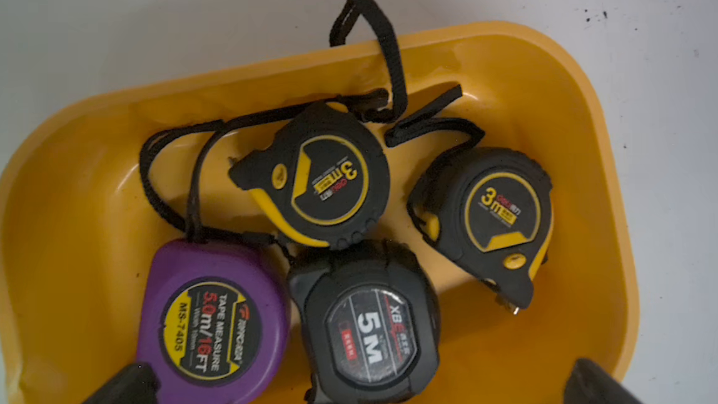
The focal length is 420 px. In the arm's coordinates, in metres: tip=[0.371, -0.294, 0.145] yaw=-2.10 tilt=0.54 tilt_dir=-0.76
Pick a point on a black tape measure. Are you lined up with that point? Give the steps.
Black tape measure: at (362, 292)
Spot straight below the gripper: (333, 276)
Gap right in the picture ≈ 0.013 m
Gap up in the picture ≈ -0.006 m
Picture right, in the arm's axes = (cos(yaw), sin(yaw)) = (cos(-2.10), sin(-2.10)) = (-0.505, -0.863)
Picture up, in the arm's axes = (-sin(yaw), cos(yaw)) = (0.863, -0.505)
Move = gap right × picture right + gap up × picture up = 0.013 × (-0.505, -0.863) + (-0.006) × (0.863, -0.505) = (-0.012, -0.008) m
Target = tip + move = (0.371, -0.294) + (-0.012, -0.008) = (0.359, -0.302) m
Length of the move = √((-0.012)² + (-0.008)²) = 0.014 m
Lined up (within 0.02 m)? 0.014 < 0.02, so yes
